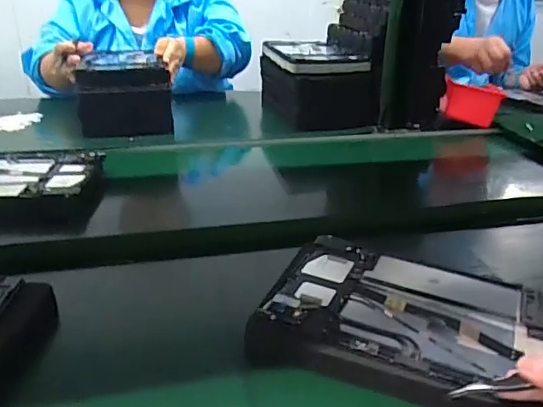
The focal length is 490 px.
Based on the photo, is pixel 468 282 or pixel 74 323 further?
pixel 74 323

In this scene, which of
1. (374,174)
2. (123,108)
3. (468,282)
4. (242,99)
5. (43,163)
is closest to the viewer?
(468,282)

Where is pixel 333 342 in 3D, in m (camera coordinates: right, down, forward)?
(0.048, 0.107, 0.376)

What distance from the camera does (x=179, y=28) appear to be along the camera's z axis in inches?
43.89

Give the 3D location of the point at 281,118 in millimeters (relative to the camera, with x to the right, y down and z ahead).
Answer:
(21, -173, 996)

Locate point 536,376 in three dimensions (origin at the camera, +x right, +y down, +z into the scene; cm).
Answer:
(15.5, 10.1, 28.0)

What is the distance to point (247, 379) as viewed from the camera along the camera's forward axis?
1.178ft

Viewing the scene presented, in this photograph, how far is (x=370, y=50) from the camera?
938mm

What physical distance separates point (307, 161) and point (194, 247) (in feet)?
1.380

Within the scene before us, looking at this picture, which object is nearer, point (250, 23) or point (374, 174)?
point (374, 174)

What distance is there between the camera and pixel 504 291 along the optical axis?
0.432 m

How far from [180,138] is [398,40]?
0.569m

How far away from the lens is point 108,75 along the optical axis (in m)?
0.873

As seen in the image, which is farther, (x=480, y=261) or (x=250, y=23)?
(x=250, y=23)

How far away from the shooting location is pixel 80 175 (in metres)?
0.663

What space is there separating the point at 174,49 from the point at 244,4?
140.3 cm

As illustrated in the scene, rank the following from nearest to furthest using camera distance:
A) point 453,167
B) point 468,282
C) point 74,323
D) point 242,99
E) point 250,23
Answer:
1. point 468,282
2. point 74,323
3. point 453,167
4. point 242,99
5. point 250,23

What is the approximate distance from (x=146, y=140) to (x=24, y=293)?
20.78 inches

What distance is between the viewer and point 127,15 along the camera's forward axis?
3.621 ft

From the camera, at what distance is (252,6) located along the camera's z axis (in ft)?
7.324

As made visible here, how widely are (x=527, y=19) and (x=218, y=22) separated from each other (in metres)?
0.954

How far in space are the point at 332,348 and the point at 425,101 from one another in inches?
28.79

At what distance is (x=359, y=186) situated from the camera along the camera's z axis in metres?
1.010
